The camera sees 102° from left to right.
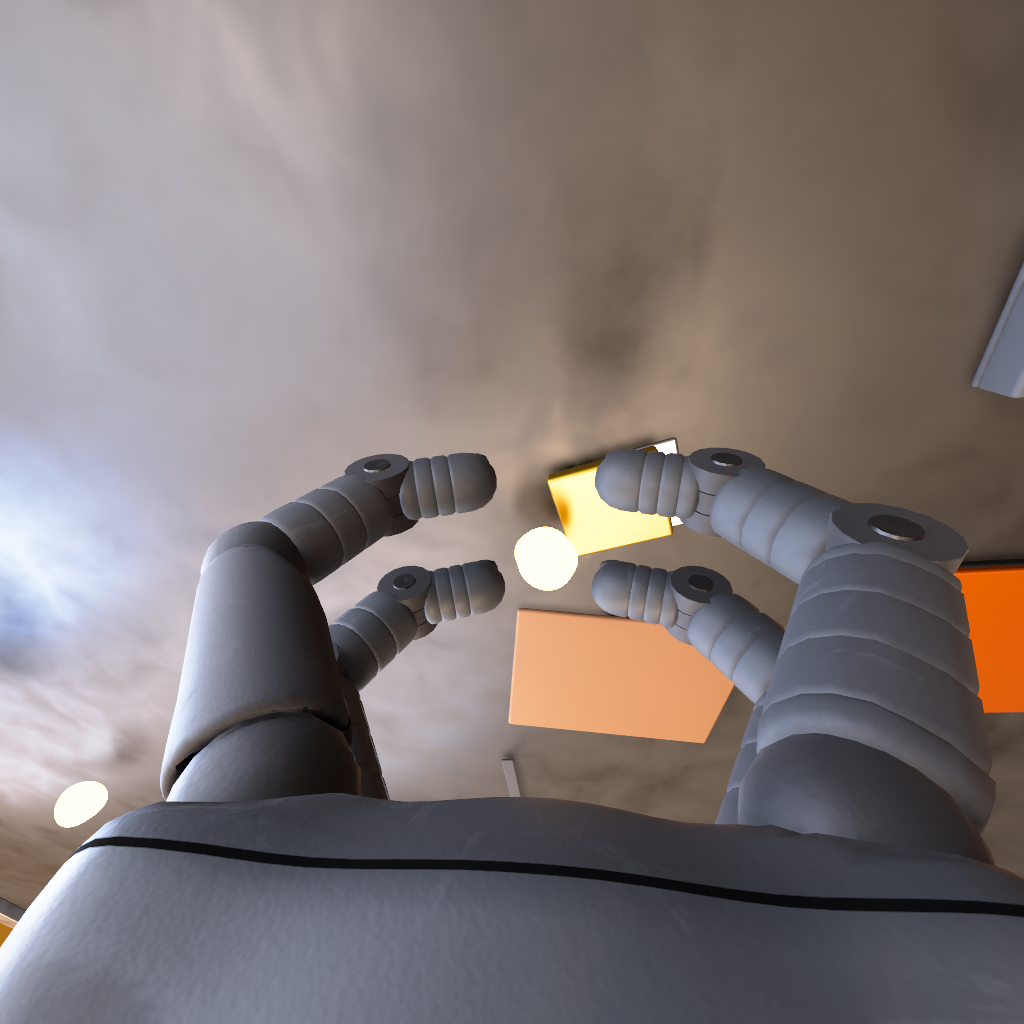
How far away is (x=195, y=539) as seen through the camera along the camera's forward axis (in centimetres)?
25.2

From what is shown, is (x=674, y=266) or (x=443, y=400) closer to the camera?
(x=674, y=266)

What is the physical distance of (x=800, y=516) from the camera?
7.7 cm

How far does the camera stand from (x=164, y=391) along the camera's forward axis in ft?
0.672

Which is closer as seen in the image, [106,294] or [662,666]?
[106,294]

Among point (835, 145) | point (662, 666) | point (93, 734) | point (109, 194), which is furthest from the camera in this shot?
point (93, 734)

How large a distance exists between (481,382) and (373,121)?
3.81 inches

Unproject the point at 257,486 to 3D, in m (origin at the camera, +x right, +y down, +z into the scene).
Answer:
(-0.141, -0.014, 0.229)

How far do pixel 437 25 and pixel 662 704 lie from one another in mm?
359

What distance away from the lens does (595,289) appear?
6.65 inches

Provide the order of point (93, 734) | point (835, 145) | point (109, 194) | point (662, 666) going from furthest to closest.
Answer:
1. point (93, 734)
2. point (662, 666)
3. point (109, 194)
4. point (835, 145)

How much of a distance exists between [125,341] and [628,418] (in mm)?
238

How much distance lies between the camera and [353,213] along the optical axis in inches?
6.36

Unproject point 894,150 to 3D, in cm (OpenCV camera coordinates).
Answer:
(13.0, -12.3, 14.1)

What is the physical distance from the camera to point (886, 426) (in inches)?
7.41

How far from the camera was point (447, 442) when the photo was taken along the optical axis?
0.208 meters

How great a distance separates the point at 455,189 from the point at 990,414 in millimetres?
246

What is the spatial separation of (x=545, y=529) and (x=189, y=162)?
7.92 inches

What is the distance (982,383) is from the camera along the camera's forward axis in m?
0.171

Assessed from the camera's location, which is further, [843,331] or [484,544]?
[484,544]

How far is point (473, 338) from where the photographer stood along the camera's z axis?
0.182 m

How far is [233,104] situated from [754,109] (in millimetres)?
180

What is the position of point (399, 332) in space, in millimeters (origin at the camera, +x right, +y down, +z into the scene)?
(-50, -79, 183)
